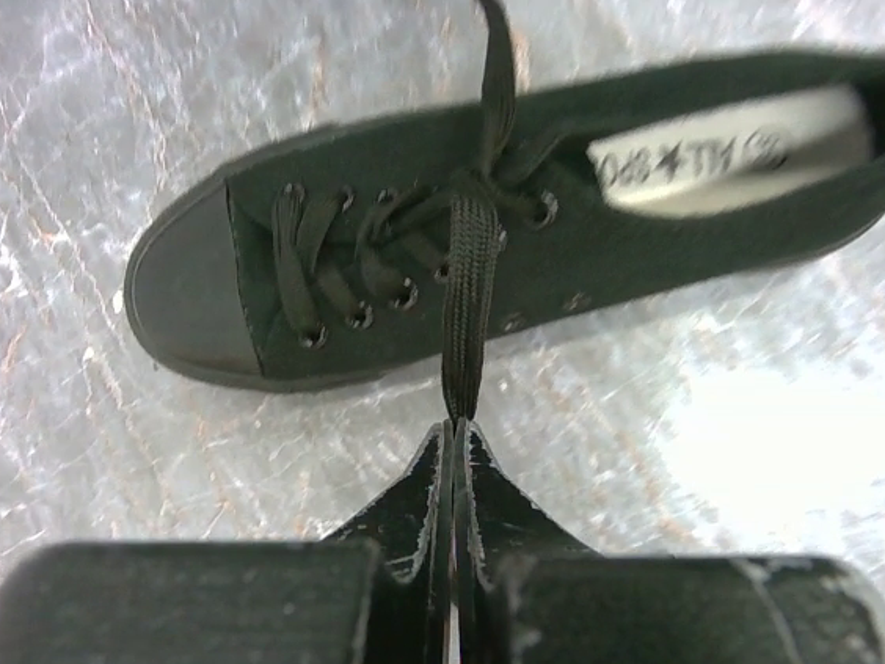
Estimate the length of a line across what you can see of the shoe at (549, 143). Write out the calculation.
True size ≈ 22.3 cm
Edge pixels: (130, 259), (879, 53)
Apparent size = √((879 − 130)² + (259 − 53)²) = 777 px
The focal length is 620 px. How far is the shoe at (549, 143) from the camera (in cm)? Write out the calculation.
Distance from the camera = focal length × true size / apparent size = 620 × 22.3 / 777 = 17.8 cm
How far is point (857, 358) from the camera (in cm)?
20.2
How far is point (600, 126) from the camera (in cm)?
17.2
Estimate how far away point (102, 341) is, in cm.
26.1
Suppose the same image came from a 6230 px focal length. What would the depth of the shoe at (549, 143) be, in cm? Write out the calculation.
Distance from the camera = focal length × true size / apparent size = 6230 × 22.3 / 777 = 178.8 cm
